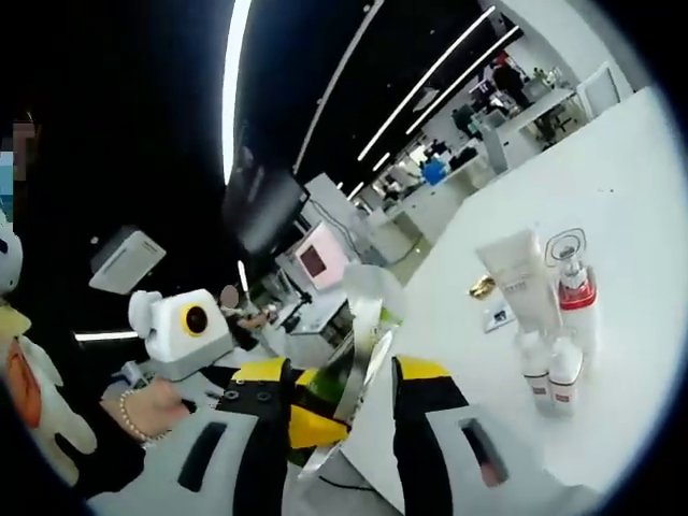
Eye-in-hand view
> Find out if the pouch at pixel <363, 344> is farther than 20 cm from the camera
No.
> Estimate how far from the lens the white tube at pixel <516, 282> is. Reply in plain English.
The camera sees the white tube at pixel <516, 282> at a depth of 15.4 cm.
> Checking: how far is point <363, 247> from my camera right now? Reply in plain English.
Seen from the camera, point <363, 247> lies at a depth of 412.8 cm.
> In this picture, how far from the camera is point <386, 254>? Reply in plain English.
From the viewpoint of this photo, point <386, 254> is 394.4 cm away.
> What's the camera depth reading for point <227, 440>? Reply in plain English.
Looking through the camera, point <227, 440> is about 4.3 cm away.
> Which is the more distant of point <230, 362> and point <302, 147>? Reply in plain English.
Between point <230, 362> and point <302, 147>, the greater distance from the camera belongs to point <302, 147>.
